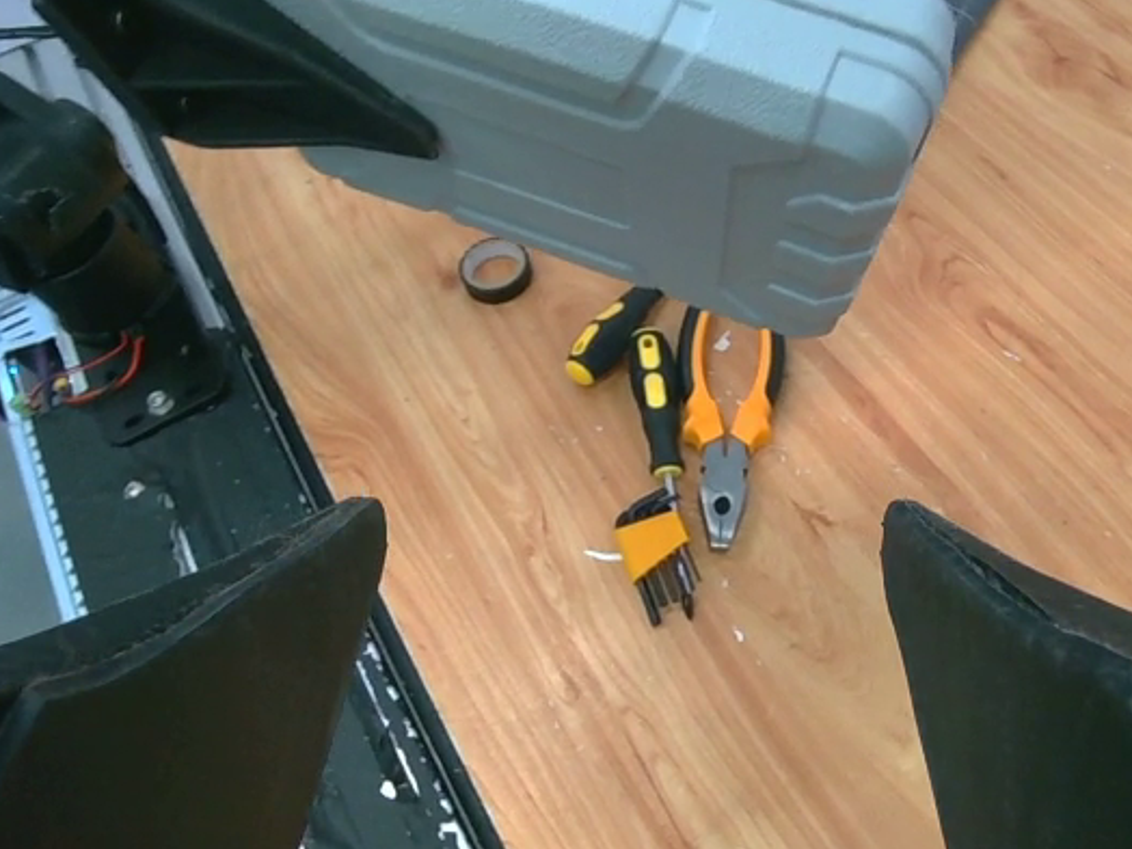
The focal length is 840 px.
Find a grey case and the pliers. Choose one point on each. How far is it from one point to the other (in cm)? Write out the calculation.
Grey case: pixel (683, 104), depth ≈ 18.1 cm
Pliers: pixel (726, 450), depth ≈ 42.9 cm
Gap across the image ≈ 9.0 cm
Depth gap = 42.9 − 18.1 = 24.8 cm
Distance = √(gap across the image² + depth gap²) = √(9.0² + 24.8²) = 26.4 cm
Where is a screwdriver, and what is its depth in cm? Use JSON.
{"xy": [601, 342], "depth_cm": 45.5}
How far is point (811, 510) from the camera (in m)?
0.427
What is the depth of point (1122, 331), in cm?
46.6
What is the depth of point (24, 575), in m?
0.433
